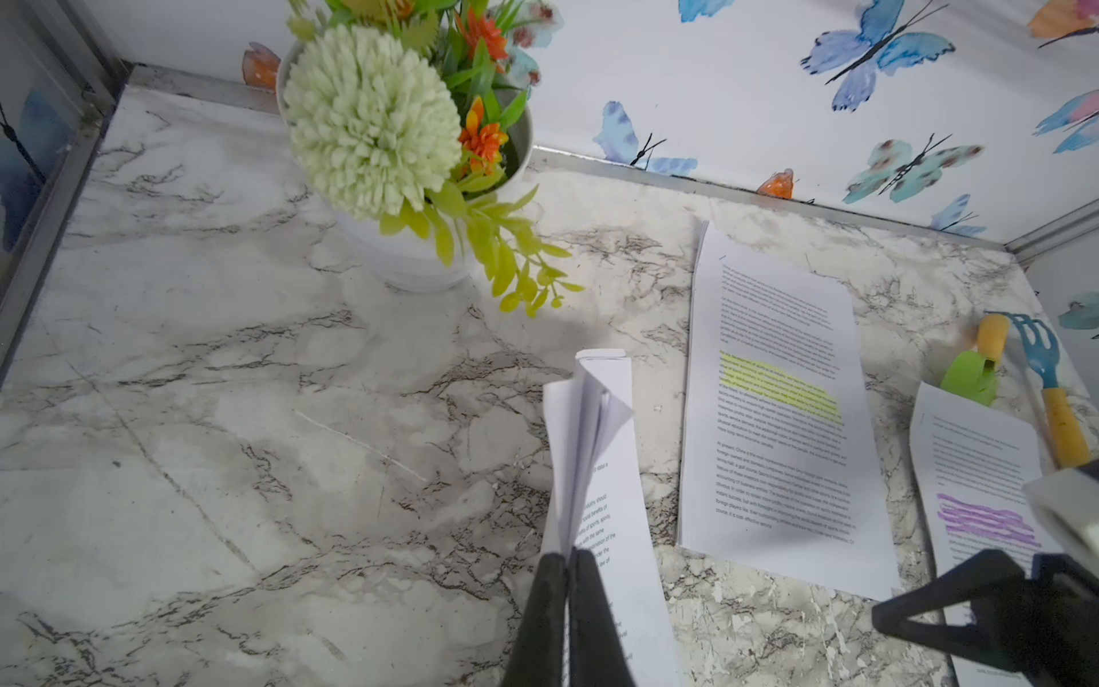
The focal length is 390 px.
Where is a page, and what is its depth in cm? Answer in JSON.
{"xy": [780, 473], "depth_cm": 33.5}
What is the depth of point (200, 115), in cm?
28.9
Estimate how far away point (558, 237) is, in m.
0.352
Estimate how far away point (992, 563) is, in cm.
21.3
